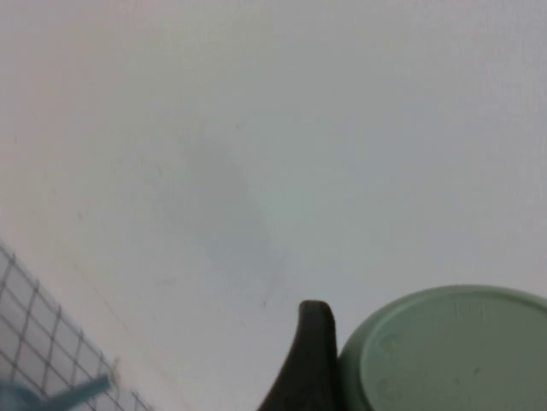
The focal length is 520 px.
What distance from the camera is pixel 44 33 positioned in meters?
0.550

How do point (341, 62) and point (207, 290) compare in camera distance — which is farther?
point (207, 290)

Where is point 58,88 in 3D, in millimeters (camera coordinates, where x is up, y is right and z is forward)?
(136, -240, 582)

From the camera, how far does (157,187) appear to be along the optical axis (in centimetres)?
65.1

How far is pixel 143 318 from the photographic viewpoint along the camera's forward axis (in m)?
0.768

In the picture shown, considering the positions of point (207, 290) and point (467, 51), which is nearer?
point (467, 51)

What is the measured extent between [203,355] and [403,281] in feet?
1.103

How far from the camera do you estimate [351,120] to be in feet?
1.850

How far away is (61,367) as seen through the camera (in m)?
0.711

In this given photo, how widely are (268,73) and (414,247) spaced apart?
29.1 centimetres

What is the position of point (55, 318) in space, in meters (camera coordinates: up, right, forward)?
(-0.152, -0.311, 0.740)

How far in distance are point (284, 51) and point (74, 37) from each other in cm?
22.5

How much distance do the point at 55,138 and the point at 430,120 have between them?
1.404 ft

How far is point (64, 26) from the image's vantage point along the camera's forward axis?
0.548 metres

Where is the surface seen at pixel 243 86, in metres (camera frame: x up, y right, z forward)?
(0.133, -0.034, 0.553)

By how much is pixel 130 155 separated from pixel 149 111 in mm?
64

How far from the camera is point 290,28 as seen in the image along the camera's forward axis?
20.03 inches

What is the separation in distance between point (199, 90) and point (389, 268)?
0.329 metres

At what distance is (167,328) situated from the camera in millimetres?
780

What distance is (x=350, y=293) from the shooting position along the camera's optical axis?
0.702 meters
